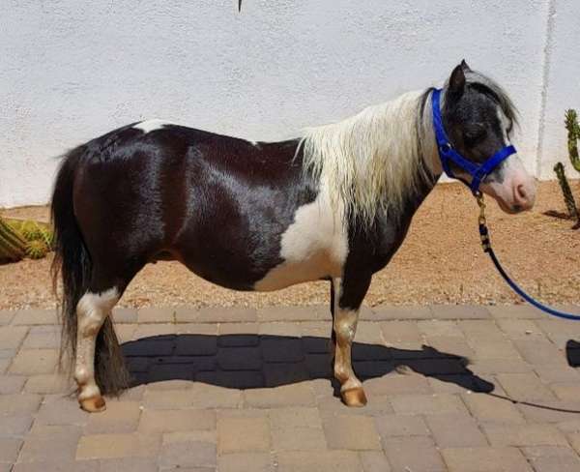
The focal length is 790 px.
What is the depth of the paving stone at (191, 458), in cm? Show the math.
Edge pixels: (162, 457), (215, 457)
True span ≈ 23.7 cm
Span in the image = 215 − 162 = 53 px
Distance from the camera = focal length × true span ÷ span in the image = 790 × 23.7 ÷ 53 = 353.3 cm
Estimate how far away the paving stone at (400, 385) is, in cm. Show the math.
Edge pixels: (364, 383), (429, 386)
True span ≈ 34.5 cm
Span in the image = √((429 − 364)² + (386 − 383)²) = 65 px
Distance from the camera = focal length × true span ÷ span in the image = 790 × 34.5 ÷ 65 = 419.3 cm
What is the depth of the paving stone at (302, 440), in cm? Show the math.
Edge pixels: (272, 439), (325, 439)
True span ≈ 24.2 cm
Span in the image = 325 − 272 = 53 px
Distance from the camera = focal length × true span ÷ span in the image = 790 × 24.2 ÷ 53 = 360.7 cm
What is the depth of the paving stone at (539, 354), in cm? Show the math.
Edge pixels: (516, 347), (563, 352)
True span ≈ 27.5 cm
Span in the image = √((563 − 516)² + (352 − 347)²) = 47 px
Distance from the camera = focal length × true span ÷ span in the image = 790 × 27.5 ÷ 47 = 462.2 cm
